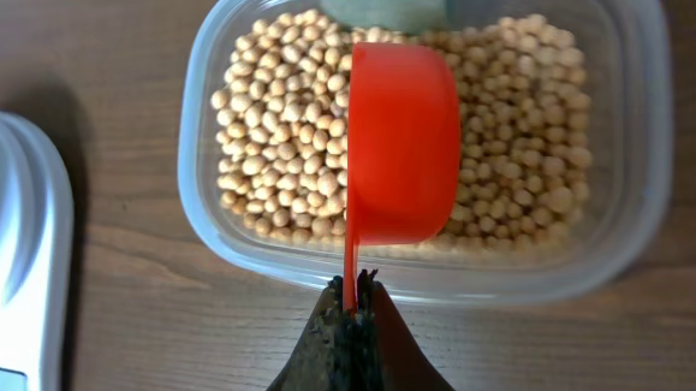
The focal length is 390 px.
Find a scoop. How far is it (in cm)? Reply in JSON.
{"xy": [404, 110], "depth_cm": 9.8}
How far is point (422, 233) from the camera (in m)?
0.104
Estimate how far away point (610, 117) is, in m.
0.122
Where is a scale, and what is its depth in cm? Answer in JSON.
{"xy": [17, 193], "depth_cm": 22.6}
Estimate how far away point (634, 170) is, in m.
0.109
